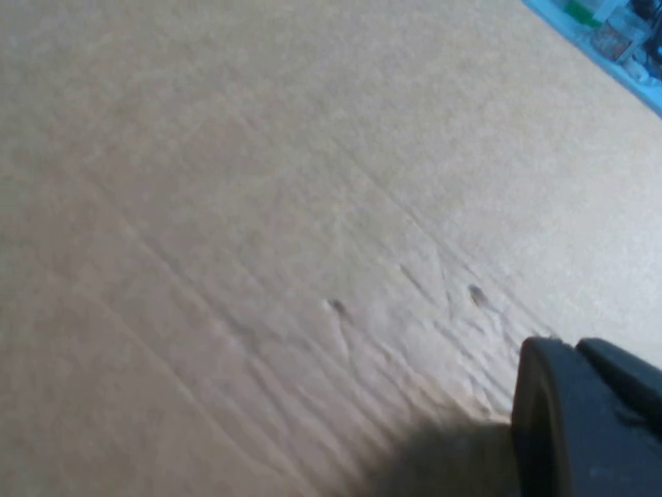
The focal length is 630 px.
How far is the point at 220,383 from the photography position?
107 mm

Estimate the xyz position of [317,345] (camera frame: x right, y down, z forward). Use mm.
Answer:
(-3, 17, 117)

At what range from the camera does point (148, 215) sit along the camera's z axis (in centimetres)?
11.9

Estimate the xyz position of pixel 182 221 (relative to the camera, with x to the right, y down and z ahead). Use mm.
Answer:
(-29, -6, 121)

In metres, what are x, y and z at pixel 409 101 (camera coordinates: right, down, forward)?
(0.020, -0.041, 0.171)

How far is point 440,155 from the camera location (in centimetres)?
16.3

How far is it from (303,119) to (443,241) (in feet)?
0.14

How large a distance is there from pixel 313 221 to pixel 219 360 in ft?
0.13

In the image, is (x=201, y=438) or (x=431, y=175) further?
(x=431, y=175)

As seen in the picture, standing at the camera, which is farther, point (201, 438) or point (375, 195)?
point (375, 195)

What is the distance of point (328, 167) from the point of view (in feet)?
0.47

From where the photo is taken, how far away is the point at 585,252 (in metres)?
0.16

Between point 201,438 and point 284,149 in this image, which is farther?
point 284,149

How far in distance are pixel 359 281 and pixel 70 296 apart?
54 mm

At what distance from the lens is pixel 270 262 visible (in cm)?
12.3

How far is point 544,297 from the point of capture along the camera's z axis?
0.15m

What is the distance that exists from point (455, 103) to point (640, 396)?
11.0 centimetres

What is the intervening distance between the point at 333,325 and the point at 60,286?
0.159 feet

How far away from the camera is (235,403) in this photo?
0.348 ft

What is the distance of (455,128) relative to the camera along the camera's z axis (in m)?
0.17

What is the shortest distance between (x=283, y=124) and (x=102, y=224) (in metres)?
0.05
